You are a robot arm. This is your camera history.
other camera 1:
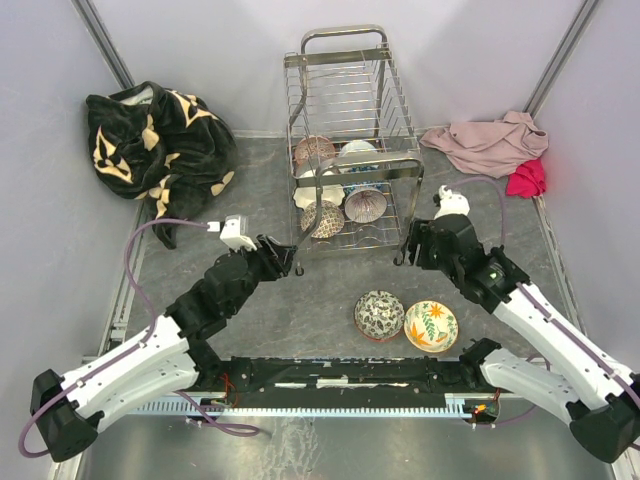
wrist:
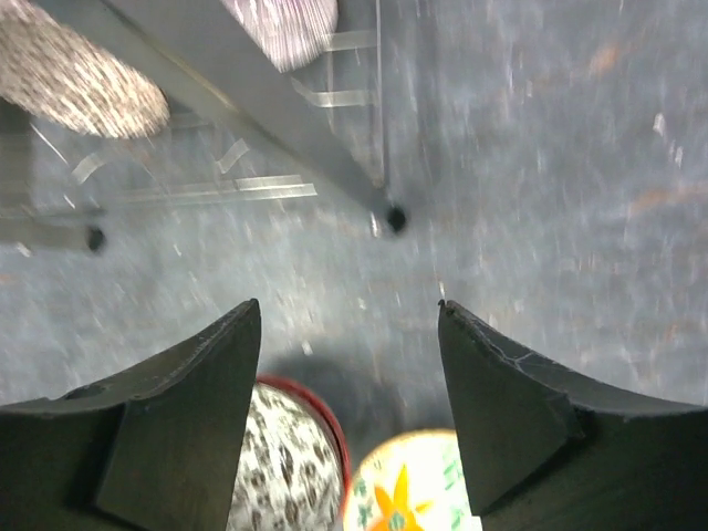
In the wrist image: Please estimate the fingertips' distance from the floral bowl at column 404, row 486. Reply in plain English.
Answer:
The distance from the fingertips to the floral bowl at column 404, row 486 is 20.5 centimeters.
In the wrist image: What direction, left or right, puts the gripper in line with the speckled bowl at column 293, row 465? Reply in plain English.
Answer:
To line up with the speckled bowl at column 293, row 465, the gripper must shift left.
